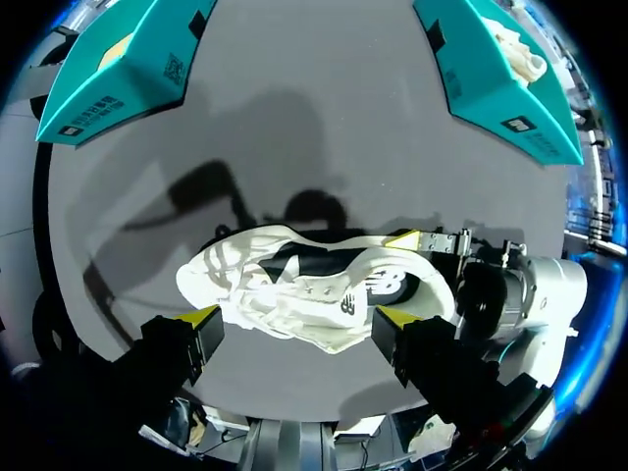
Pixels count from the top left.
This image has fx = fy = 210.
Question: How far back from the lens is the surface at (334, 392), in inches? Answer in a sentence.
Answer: The range from the camera to the surface at (334, 392) is 11.8 inches.

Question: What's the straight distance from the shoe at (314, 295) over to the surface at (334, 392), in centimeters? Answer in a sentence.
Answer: From the shoe at (314, 295) to the surface at (334, 392) it is 27.4 centimeters.

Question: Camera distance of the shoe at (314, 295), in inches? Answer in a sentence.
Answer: The camera sees the shoe at (314, 295) at a depth of 6.8 inches.

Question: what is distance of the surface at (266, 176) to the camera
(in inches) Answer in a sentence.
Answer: The estimated depth of the surface at (266, 176) from the camera is 9.3 inches.

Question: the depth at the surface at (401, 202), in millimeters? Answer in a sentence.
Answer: Along the camera's viewing axis, the surface at (401, 202) is 242 millimeters out.

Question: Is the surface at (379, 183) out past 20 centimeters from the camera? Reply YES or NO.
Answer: YES

